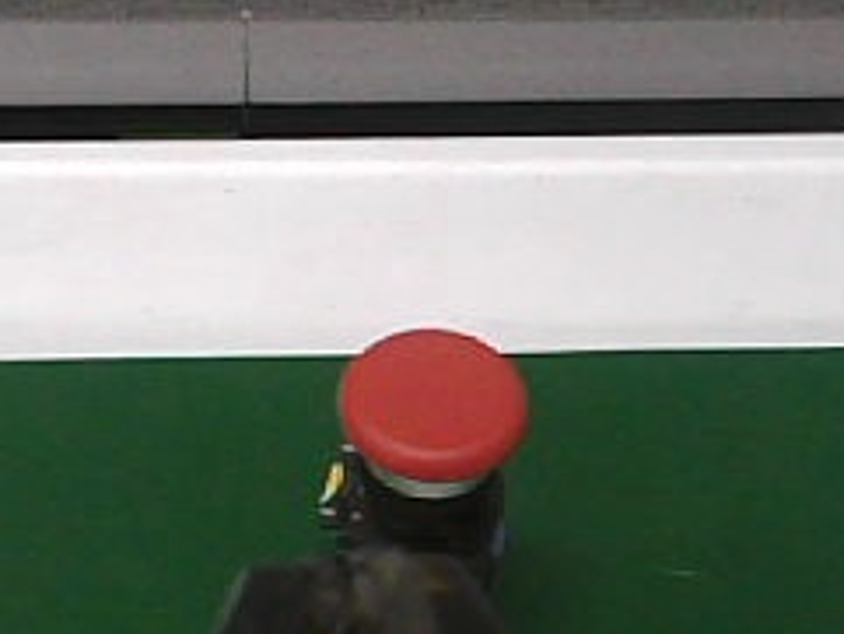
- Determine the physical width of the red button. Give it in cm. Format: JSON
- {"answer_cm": 3.9}
